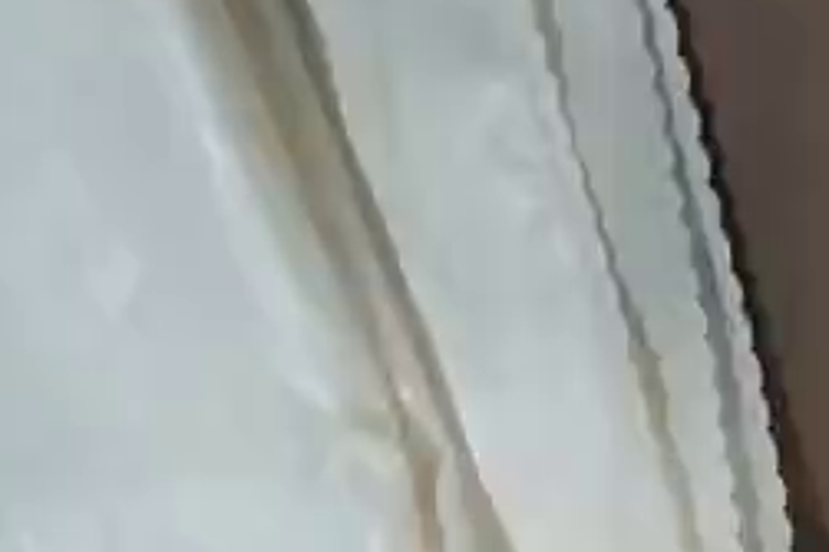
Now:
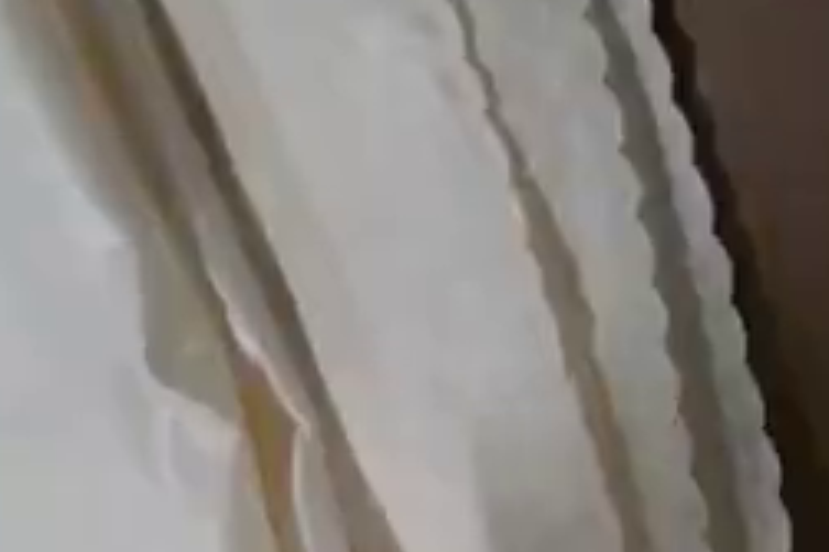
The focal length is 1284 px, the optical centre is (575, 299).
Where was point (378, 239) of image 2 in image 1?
[516, 341]
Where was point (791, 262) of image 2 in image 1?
[801, 379]
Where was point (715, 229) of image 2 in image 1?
[754, 355]
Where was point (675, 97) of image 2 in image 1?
[734, 275]
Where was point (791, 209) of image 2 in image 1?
[803, 348]
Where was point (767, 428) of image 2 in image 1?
[779, 477]
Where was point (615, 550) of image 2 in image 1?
[672, 550]
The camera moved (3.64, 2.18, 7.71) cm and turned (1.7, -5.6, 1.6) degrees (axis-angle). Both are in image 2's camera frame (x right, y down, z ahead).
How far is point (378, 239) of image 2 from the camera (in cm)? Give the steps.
In image 1: (516, 341)
Lens distortion: small
Corrected for the turn = (516, 341) rotated by (-1.7, 5.6, -1.6) degrees = (643, 379)
Parallax in x = 643 - 378 = 265 px
Pixels from centre = 643 - 575 = 68 px
Depth = (focal length * move right - pixels from centre * move ahead) / parallax = (1284 * 3.64 - 68 * 7.71) / 265 = (4673.76 - 524.28) / 265 = 4149.48 / 265 = 15.7 cm
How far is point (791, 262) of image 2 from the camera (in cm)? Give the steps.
In image 1: (801, 379)
Lens distortion: small
Corrected for the turn = (801, 379) rotated by (-1.7, 5.6, -1.6) degrees = (937, 411)
Parallax in y = 411 - 262 = 149 px
Pixels from centre = 411 - 299 = 112 px
Depth = (focal length * move down - pixels from centre * move ahead) / parallax = (1284 * 2.18 - 112 * 7.71) / 149 = (2799.12 - 863.52) / 149 = 1935.6 / 149 = 13.0 cm
